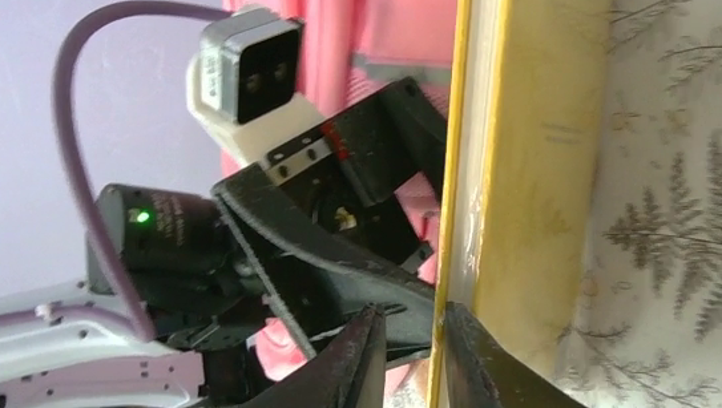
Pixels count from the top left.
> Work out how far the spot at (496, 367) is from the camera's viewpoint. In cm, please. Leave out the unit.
9.2
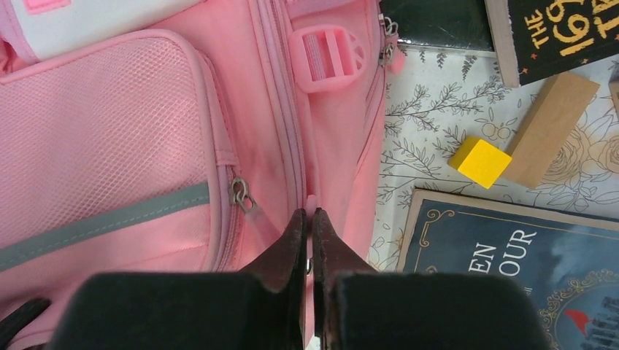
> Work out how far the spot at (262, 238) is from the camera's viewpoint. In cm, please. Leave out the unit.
15.3
